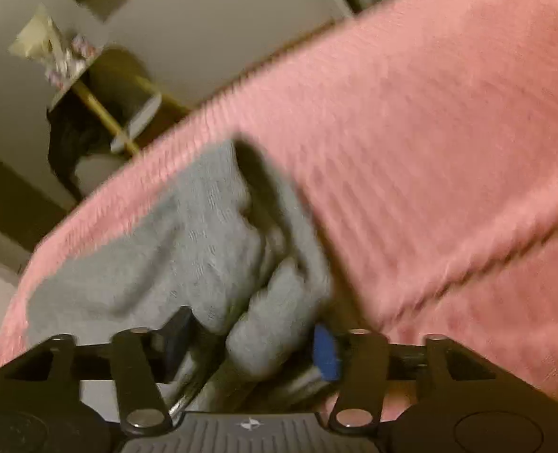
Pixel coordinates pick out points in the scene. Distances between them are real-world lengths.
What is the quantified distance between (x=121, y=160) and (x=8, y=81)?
1.014 metres

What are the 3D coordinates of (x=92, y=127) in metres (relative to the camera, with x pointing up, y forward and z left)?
(0.549, 1.686, 1.003)

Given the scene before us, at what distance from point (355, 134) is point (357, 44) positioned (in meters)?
0.144

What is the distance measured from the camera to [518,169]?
15.7cm

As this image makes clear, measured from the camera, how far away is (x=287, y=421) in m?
0.057

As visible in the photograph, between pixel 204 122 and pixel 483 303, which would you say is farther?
pixel 204 122

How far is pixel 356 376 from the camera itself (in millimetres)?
73

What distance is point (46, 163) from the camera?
7.020ft

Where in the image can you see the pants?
(207, 252)

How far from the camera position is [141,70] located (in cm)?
171.6

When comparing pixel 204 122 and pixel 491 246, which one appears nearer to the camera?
pixel 491 246

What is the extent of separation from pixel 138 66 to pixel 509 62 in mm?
1927

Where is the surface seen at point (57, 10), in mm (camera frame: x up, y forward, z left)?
(1176, 1362, 1159)

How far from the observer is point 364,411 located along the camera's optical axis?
60 millimetres

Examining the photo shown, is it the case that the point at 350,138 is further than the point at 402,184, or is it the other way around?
the point at 350,138

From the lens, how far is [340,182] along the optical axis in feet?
0.727

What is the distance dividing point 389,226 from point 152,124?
1815 millimetres

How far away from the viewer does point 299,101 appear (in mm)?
307
